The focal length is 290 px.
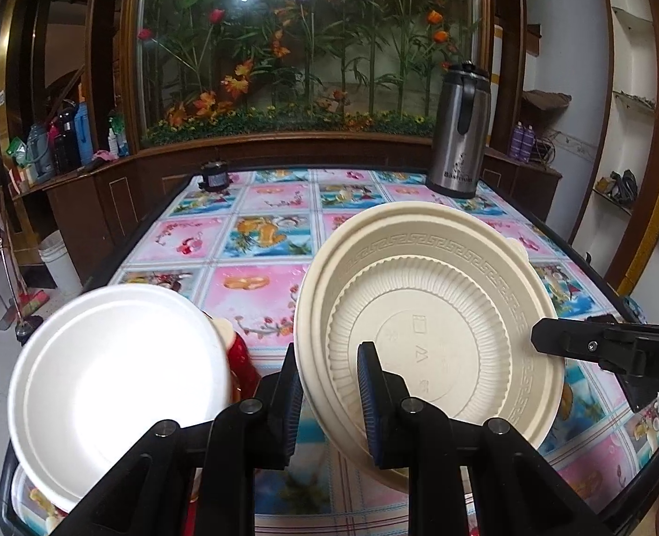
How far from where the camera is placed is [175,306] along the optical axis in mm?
157

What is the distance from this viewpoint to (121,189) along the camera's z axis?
116.4 centimetres

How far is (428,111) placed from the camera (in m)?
1.31

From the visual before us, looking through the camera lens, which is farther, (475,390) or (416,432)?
(475,390)

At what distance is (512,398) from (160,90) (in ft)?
5.43

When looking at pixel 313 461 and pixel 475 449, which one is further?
pixel 313 461

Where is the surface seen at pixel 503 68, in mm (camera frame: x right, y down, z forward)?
(1016, -1181, 1158)

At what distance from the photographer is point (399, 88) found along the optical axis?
4.069 feet

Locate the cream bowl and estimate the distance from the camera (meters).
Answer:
(432, 324), 0.162 meters

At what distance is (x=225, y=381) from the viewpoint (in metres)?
0.12

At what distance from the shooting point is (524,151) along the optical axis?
1.23 meters

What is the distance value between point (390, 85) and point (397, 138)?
0.965ft

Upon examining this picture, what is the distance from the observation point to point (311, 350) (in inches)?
3.99

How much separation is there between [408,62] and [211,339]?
1.56 metres

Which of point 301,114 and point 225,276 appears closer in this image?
point 225,276

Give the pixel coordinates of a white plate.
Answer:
[116, 385]

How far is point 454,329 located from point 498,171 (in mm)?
1545

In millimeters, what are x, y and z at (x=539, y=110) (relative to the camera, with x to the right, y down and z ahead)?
(1225, -936, 1169)

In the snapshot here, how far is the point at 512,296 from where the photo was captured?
0.15m
